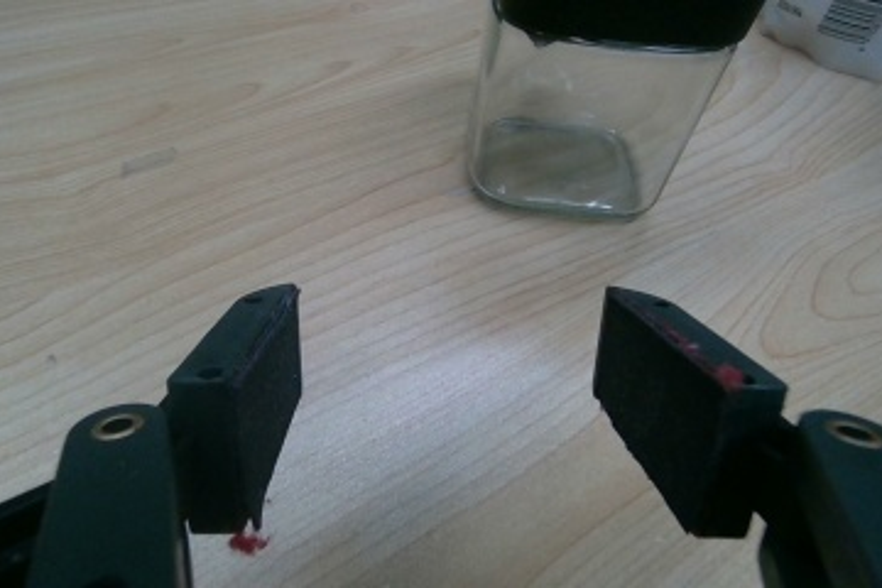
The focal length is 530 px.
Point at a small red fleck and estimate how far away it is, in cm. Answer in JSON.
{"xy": [248, 545], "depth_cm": 12.1}
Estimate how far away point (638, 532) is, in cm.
12.7
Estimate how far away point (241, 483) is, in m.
0.070
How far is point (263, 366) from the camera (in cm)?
7.9
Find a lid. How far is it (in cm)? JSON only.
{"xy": [645, 23], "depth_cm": 14.6}
